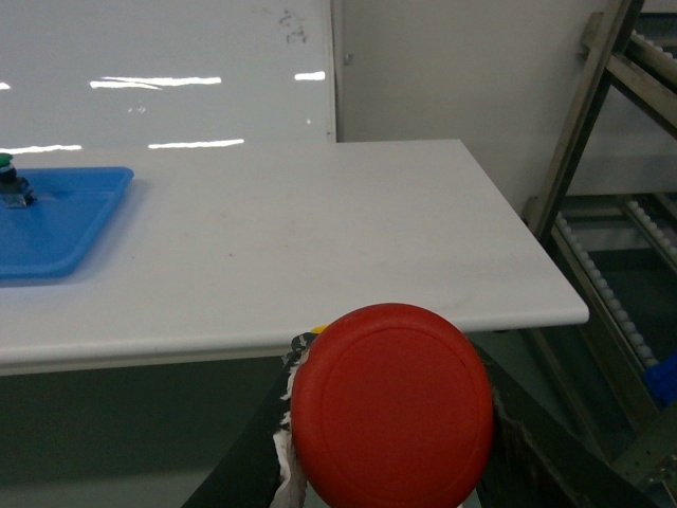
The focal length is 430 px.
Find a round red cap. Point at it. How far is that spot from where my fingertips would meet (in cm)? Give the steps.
Where the fingertips would meet: pixel (386, 365), depth ≈ 10.0 cm
Round red cap: pixel (391, 394), depth ≈ 7.1 cm
Ahead = object depth - fingertip depth = 7.1 - 10.0 = -2.9 cm
Right of the fingertips ≈ -0.2 cm
Down from the fingertips ≈ -0.2 cm
Straight-line distance = √(ahead² + right² + down²) = √((-2.9)² + (-0.2)² + (-0.2)²) = 2.9 cm
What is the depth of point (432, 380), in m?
0.07
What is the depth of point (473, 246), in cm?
60.9
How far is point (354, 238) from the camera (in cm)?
61.1
